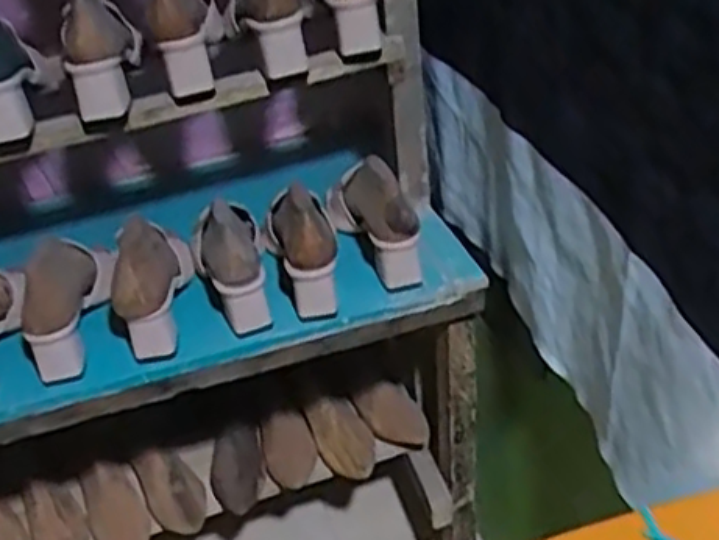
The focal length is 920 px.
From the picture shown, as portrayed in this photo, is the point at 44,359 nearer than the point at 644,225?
No

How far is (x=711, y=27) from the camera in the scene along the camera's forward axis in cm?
61.5

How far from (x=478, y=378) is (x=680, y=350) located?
0.568m

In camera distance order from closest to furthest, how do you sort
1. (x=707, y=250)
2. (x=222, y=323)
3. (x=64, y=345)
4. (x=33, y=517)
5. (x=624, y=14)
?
(x=707, y=250), (x=624, y=14), (x=64, y=345), (x=222, y=323), (x=33, y=517)

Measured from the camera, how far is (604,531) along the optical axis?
2.186 feet

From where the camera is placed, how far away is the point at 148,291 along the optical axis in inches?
37.49

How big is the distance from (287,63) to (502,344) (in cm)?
45.9

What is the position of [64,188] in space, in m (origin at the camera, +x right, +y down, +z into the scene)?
(-0.399, -0.111, 1.232)

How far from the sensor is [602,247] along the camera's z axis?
828 mm

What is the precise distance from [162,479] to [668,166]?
0.857 meters

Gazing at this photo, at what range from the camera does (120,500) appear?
1.286m

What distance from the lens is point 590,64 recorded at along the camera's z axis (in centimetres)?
80.7

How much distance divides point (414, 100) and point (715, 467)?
642 mm

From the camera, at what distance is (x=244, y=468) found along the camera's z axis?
1.284 metres

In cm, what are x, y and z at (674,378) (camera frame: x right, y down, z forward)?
(23.5, 8.1, 69.1)

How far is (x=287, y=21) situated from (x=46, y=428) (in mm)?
525

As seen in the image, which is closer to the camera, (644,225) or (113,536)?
(644,225)

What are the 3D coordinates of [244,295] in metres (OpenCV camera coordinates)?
(-0.129, 0.029, 1.018)

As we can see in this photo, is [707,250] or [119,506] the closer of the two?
[707,250]

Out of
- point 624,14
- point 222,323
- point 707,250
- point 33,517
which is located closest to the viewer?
point 707,250

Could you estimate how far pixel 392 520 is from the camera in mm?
1565

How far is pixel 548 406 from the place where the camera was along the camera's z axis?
124.2cm

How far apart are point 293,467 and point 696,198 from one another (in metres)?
0.854
